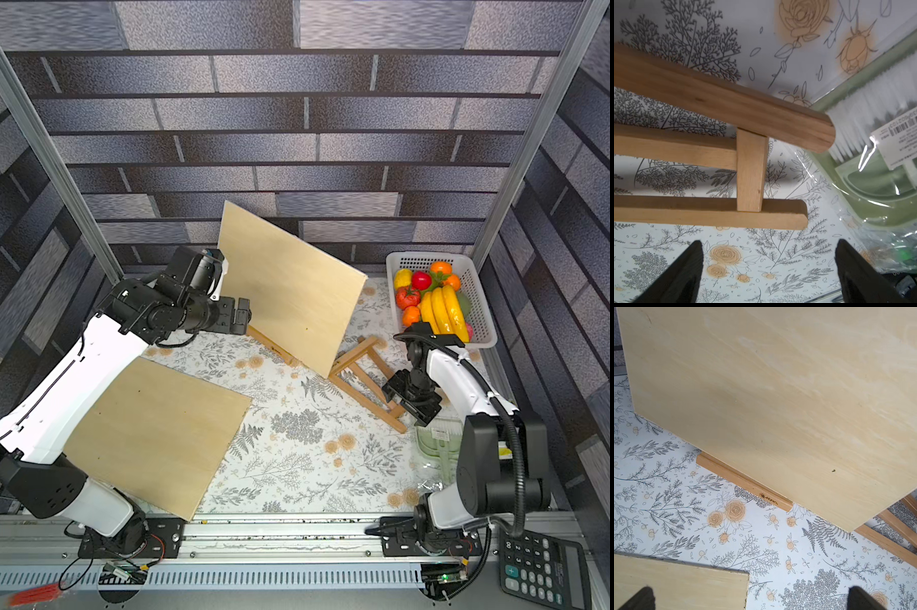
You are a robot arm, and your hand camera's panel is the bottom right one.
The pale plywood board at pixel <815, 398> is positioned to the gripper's right.
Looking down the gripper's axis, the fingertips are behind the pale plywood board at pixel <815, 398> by 0.189 metres.
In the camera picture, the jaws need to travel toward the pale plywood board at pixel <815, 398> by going up.
